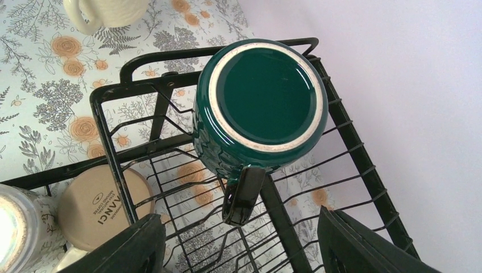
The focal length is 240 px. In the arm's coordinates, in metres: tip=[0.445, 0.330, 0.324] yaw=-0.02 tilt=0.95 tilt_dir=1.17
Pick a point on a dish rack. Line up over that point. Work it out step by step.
Dish rack: pixel (161, 149)
Going straight down, the gripper lands at: (152, 238)
Error right in the picture ≈ -0.010 m (measured parallel to the ground, though from here the point appears right of the landing spot)
Error up in the picture ≈ 0.118 m
Picture right, in the arm's axes = (cos(yaw), sin(yaw)) = (cos(-0.02), sin(-0.02)) = (1.000, -0.020)
Picture up, in the arm's axes = (-sin(yaw), cos(yaw)) = (0.020, 1.000)
Move = error right * picture right + error up * picture up = -0.010 * (1.000, -0.020) + 0.118 * (0.020, 1.000) = (-0.008, 0.118) m
New position = tip + move = (0.445, 0.330) + (-0.008, 0.118) = (0.437, 0.448) m
Length of the move = sqrt((-0.008)^2 + 0.118^2) = 0.118 m
Lined up before the move (within 0.02 m)? 0.118 >= 0.02, so no
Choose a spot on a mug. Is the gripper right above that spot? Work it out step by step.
Mug: pixel (260, 116)
Going straight down, the gripper lands at: (152, 238)
Error right in the picture ≈ 0.016 m
Error up in the picture ≈ 0.060 m
Picture right, in the arm's axes = (cos(yaw), sin(yaw)) = (cos(-0.02), sin(-0.02)) = (1.000, -0.020)
Picture up, in the arm's axes = (-sin(yaw), cos(yaw)) = (0.020, 1.000)
Move = error right * picture right + error up * picture up = 0.016 * (1.000, -0.020) + 0.060 * (0.020, 1.000) = (0.017, 0.060) m
New position = tip + move = (0.445, 0.330) + (0.017, 0.060) = (0.462, 0.390) m
Length of the move = sqrt(0.017^2 + 0.060^2) = 0.062 m
Lined up (within 0.02 m)? 0.062 >= 0.02, so no
